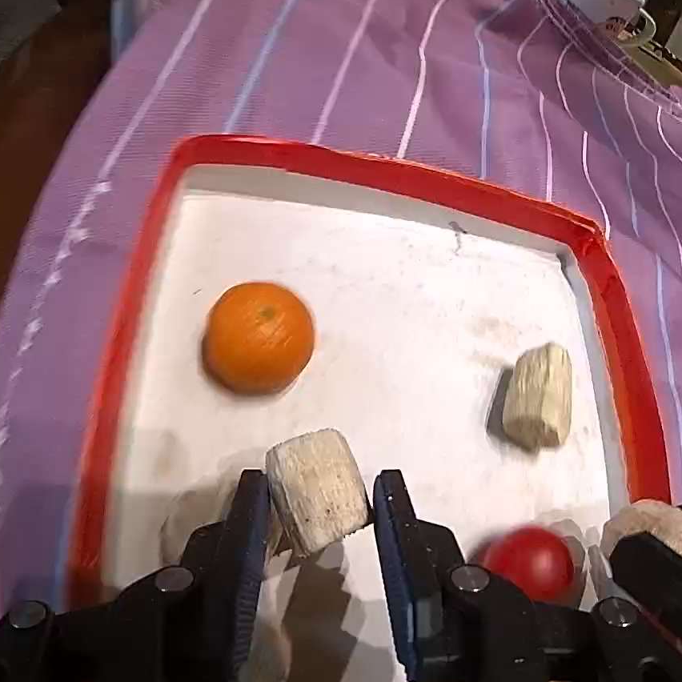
Filling the blank in 'the red fruit at <533, 559> is to the ___ of the orange at <258, 338>', which word makes it true, left or right? Right.
Does hugging the right side of the frame give more or less clearance from the red fruit at <533, 559> than hugging the left side? Less.
